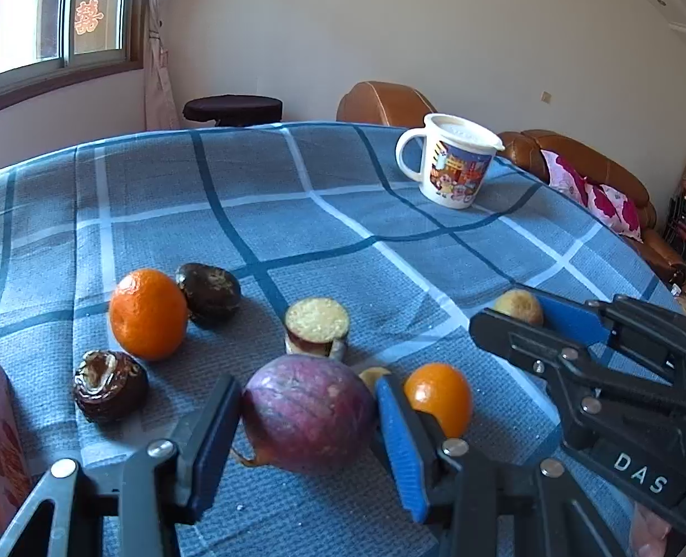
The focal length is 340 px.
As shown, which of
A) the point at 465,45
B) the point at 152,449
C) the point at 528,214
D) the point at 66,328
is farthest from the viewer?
the point at 465,45

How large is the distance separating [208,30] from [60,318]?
2457mm

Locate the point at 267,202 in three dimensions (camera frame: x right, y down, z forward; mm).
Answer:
(-72, -74, 320)

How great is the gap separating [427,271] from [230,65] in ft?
7.780

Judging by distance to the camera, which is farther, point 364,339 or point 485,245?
point 485,245

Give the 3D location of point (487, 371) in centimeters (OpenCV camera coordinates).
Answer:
(9.1, 5.6, 19.2)

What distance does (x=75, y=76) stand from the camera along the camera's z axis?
101.4 cm

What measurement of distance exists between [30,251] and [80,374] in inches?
6.65

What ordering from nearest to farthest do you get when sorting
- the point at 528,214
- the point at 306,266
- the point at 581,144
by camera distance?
the point at 306,266 → the point at 528,214 → the point at 581,144

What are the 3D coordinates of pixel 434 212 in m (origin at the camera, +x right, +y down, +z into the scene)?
(0.106, -0.076, 0.378)

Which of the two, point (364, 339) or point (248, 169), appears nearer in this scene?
point (364, 339)

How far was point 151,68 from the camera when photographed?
5.317ft

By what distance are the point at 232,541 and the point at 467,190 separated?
1.327 feet

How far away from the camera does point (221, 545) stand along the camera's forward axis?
0.094 metres

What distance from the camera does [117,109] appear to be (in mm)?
1467

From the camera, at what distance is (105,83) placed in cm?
128.0

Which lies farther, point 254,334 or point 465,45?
point 465,45

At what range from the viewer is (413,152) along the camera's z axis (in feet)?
1.342

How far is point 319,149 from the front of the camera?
374 millimetres

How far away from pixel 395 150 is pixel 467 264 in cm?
21.0

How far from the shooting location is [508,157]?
214.6 centimetres

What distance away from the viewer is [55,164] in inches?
9.11

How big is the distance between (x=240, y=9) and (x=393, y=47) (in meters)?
1.068
